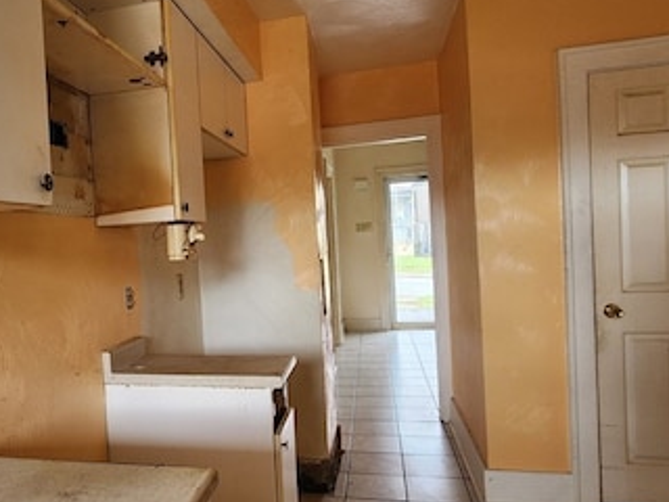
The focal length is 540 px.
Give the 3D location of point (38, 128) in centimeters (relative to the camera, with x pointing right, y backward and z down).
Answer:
(-59, -98, -25)

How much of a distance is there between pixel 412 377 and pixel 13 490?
15.1 ft

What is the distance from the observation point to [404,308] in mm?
8224

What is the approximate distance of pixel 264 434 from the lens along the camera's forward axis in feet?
5.54

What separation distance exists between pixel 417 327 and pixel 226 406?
642cm

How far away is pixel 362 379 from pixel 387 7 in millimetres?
3401

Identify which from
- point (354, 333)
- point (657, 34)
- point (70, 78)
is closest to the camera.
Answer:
point (70, 78)

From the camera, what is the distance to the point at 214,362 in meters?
1.95

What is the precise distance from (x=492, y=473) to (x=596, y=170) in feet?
4.93

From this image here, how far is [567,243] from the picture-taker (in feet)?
9.07

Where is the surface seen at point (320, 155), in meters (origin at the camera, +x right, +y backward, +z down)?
(-0.13, -3.43, -0.59)

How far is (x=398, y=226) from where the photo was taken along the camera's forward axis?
27.6 ft

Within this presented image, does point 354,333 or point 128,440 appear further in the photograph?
point 354,333

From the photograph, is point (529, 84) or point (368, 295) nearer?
point (529, 84)

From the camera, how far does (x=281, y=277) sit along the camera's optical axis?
2826 millimetres

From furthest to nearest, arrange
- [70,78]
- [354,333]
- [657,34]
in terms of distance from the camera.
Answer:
[354,333] > [657,34] > [70,78]

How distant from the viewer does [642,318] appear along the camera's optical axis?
2788mm

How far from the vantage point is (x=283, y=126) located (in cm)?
284

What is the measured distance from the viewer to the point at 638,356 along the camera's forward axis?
2.79m

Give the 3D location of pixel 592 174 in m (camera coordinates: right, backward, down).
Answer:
(1.12, -2.77, -0.35)

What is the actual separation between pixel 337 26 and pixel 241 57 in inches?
31.4

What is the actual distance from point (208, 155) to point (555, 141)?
1.63m
